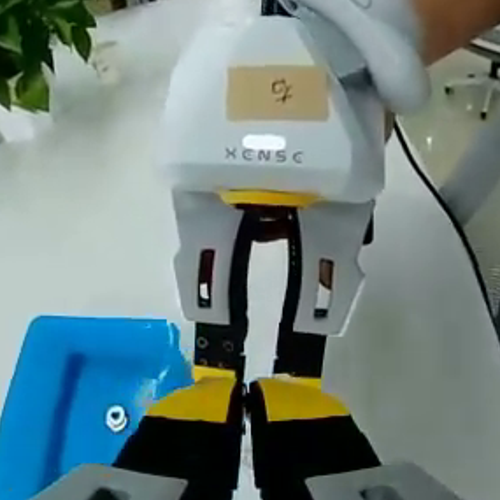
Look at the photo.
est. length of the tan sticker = 0.03 meters
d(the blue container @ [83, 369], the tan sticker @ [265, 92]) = 0.27 meters
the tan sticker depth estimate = 0.09 meters
